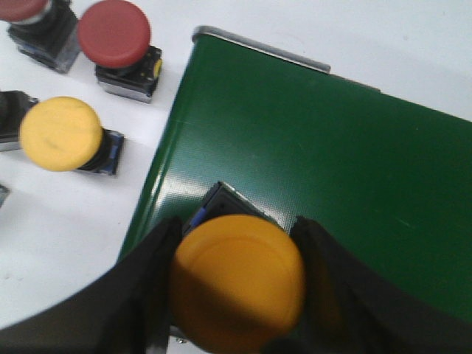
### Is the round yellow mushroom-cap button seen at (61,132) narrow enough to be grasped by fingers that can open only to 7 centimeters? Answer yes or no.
yes

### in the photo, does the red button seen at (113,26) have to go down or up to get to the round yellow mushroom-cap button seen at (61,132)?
down

